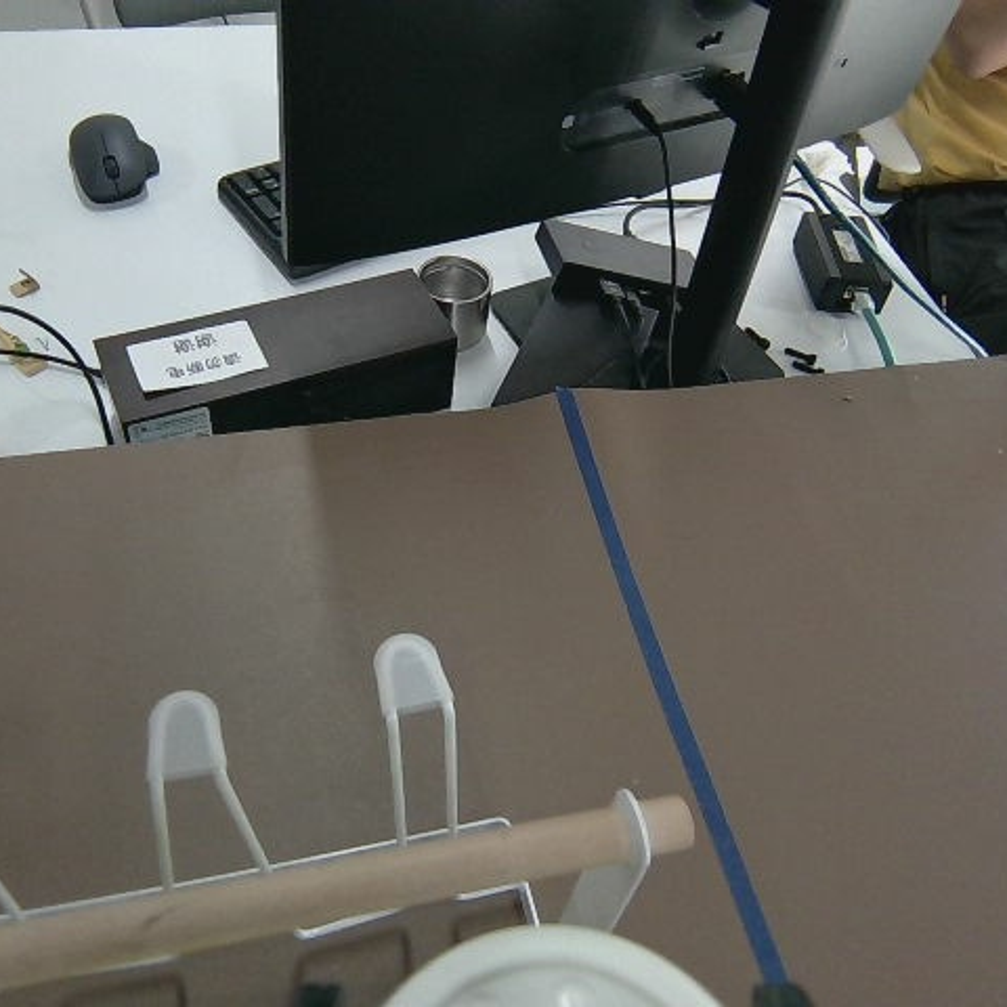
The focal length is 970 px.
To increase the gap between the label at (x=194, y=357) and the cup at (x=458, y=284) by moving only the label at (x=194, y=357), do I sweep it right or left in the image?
left
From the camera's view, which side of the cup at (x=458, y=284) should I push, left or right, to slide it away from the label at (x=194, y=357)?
left
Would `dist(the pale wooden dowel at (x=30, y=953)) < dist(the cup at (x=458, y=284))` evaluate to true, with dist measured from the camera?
yes
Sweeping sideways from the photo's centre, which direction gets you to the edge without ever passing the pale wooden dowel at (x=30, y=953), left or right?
right
